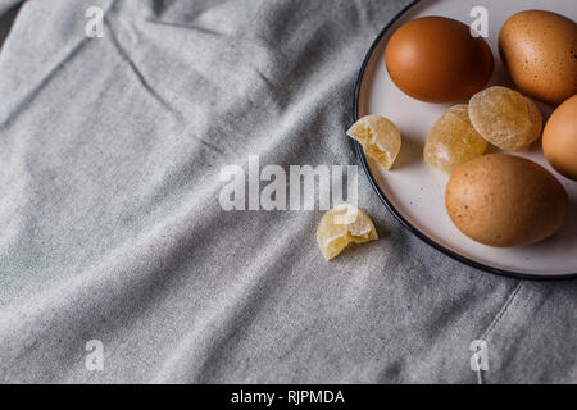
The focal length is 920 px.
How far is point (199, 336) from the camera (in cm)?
43.8
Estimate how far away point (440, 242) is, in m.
0.431
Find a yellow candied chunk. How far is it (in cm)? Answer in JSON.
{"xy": [505, 118], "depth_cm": 43.0}
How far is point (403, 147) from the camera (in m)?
0.454
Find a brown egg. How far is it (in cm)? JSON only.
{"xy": [505, 200], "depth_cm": 40.3}
